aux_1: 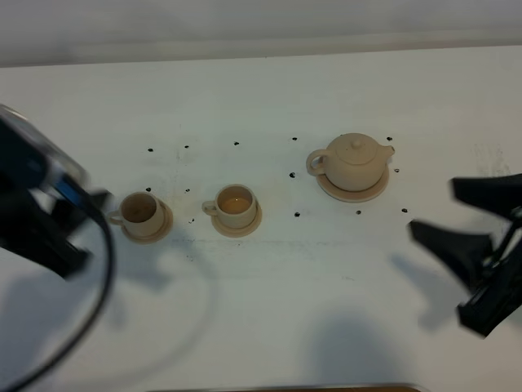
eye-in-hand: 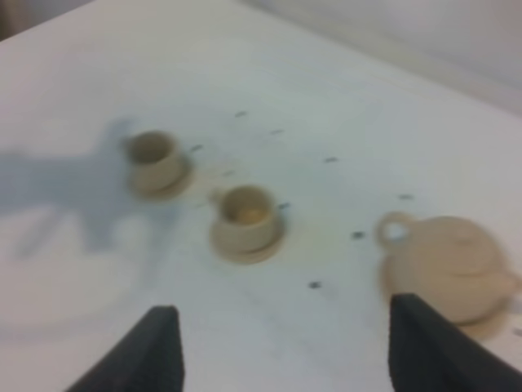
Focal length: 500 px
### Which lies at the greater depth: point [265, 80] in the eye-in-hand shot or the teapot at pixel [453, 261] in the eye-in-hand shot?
point [265, 80] in the eye-in-hand shot

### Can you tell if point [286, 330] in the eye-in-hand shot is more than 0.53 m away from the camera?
no

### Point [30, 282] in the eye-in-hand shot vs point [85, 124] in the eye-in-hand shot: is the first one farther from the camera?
no

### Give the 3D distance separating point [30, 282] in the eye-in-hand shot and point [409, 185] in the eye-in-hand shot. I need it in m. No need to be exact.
0.38 m

